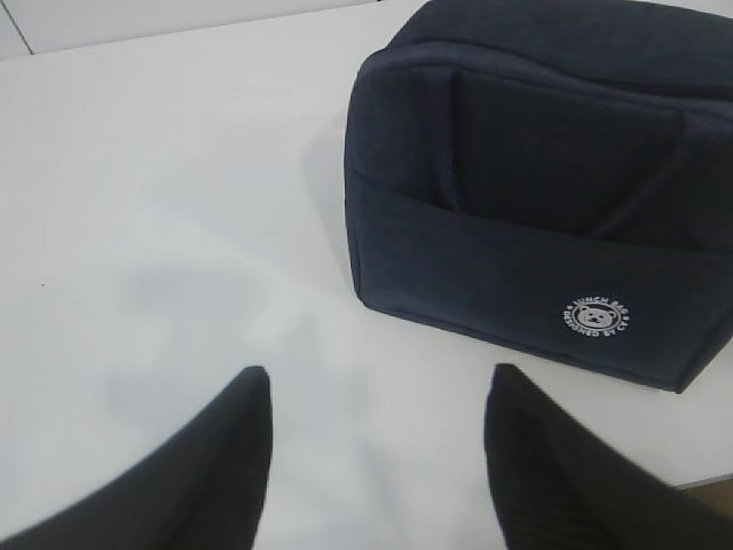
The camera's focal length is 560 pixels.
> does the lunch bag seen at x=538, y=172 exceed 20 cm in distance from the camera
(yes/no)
yes
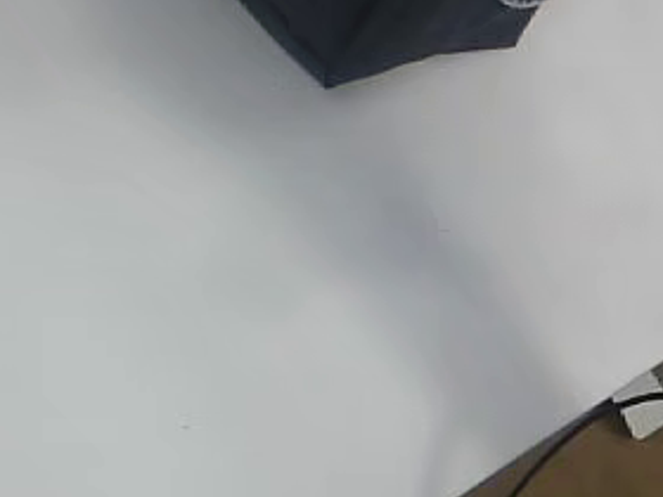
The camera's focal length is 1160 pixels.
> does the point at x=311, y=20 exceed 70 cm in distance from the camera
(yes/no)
no
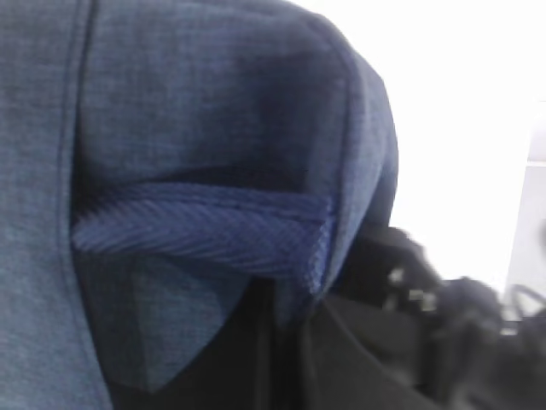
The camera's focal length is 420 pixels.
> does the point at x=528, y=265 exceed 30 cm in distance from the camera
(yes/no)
yes
